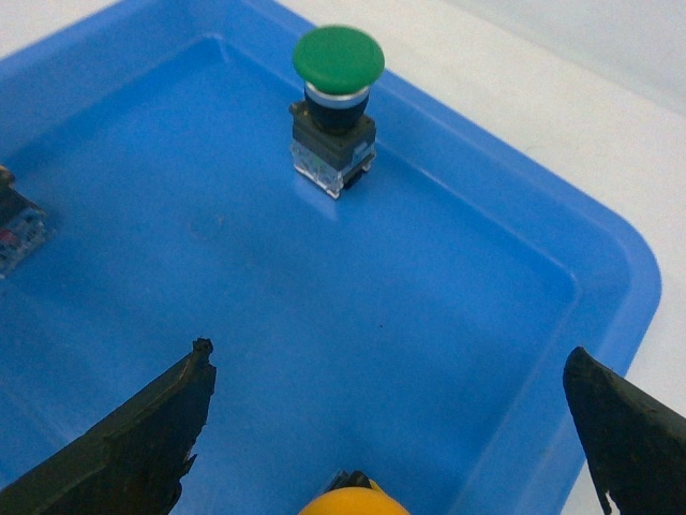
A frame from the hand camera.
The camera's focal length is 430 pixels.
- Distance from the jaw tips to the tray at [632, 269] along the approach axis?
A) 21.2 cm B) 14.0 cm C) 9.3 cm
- C)
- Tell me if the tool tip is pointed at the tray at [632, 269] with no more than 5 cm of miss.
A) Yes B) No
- B)
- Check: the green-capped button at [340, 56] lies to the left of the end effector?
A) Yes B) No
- A)
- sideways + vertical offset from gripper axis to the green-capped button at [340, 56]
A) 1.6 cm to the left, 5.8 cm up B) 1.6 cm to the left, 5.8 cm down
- A)
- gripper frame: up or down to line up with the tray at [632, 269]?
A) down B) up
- A)
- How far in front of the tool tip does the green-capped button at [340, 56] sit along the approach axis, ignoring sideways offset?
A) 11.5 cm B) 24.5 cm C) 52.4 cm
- A)
